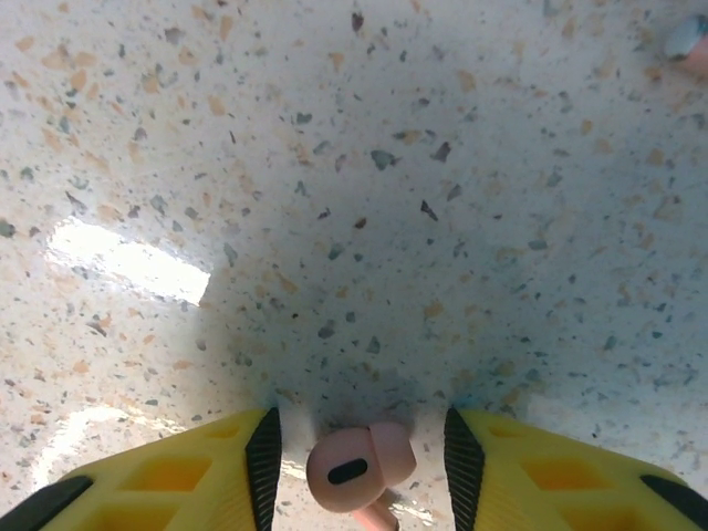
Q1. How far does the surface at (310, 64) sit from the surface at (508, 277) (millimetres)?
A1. 50

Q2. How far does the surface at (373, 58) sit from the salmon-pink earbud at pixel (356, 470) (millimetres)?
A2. 74

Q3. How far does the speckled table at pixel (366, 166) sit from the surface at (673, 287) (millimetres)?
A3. 61

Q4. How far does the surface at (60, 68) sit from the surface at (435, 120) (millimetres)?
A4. 61

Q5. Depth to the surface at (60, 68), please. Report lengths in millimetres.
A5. 69

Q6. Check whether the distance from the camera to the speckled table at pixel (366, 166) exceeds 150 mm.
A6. no

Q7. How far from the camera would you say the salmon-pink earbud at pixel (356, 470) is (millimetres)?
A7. 84

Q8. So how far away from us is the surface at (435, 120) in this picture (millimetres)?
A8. 70

